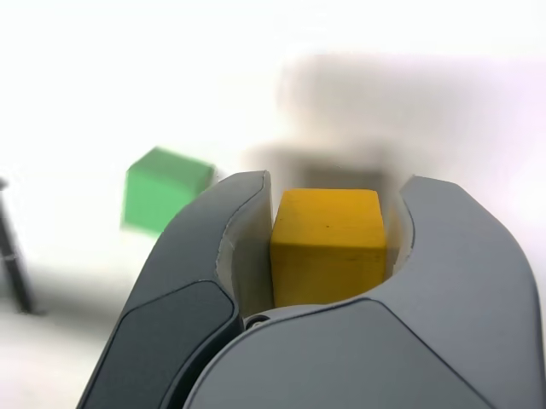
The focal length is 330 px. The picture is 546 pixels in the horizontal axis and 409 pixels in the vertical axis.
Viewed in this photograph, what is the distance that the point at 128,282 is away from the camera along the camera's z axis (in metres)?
0.28

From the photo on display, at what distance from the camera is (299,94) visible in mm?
191

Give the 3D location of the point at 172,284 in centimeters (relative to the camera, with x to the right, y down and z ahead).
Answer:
(-2.2, 1.8, 7.5)

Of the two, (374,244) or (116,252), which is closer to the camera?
(374,244)

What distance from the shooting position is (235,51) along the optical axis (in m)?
0.18

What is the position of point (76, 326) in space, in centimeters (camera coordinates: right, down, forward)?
(-18.5, 11.6, 31.5)

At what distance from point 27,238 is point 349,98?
0.27m

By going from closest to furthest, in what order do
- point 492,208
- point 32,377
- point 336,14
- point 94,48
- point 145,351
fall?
1. point 145,351
2. point 336,14
3. point 94,48
4. point 492,208
5. point 32,377

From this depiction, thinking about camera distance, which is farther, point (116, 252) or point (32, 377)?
point (32, 377)

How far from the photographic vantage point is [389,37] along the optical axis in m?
0.17

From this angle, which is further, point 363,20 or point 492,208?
point 492,208

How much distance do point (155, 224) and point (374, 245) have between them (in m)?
0.13

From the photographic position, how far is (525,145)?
0.19 meters

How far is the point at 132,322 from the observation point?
68 mm

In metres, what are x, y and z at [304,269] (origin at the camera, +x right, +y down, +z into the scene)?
(0.012, 0.023, 0.121)

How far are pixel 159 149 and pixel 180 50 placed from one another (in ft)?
0.20

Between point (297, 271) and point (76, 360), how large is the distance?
333 millimetres

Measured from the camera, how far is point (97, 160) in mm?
226

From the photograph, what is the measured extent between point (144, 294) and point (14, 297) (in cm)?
31.7

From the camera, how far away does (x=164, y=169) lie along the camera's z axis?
189 mm

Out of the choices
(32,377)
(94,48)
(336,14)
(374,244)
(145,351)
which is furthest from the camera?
(32,377)

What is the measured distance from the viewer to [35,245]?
270 mm

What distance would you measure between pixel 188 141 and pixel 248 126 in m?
0.04
